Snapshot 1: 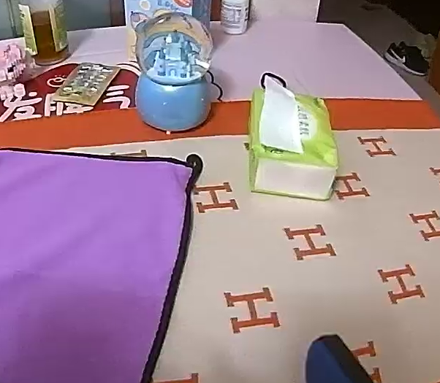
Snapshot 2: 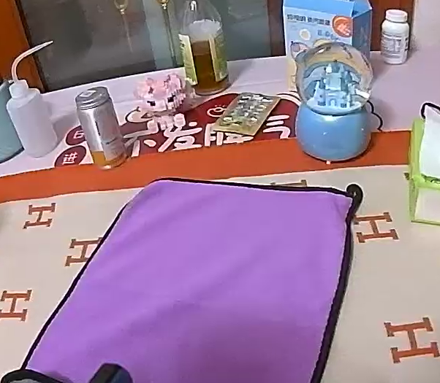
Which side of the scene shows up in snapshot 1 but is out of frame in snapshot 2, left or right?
right
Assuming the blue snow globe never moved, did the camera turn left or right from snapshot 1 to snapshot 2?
left
